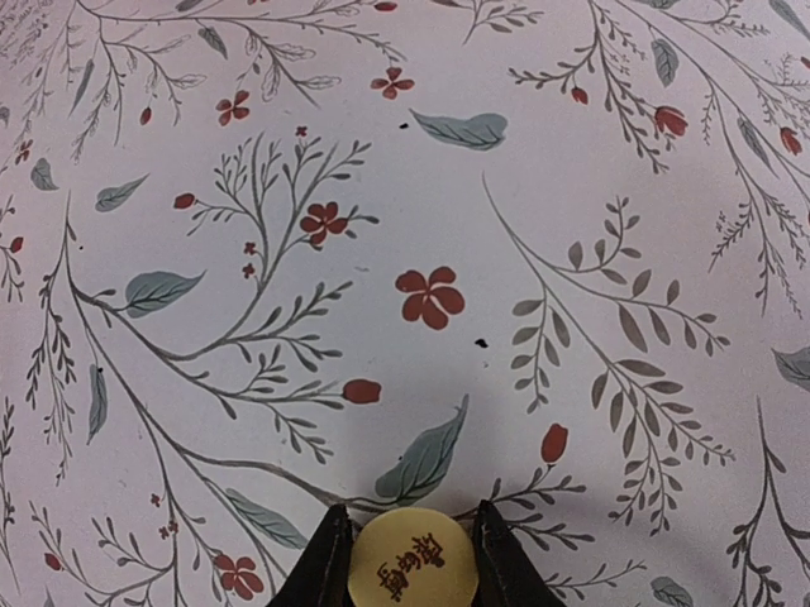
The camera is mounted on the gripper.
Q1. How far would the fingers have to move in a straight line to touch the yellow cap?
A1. Around 1.3 centimeters to the yellow cap.

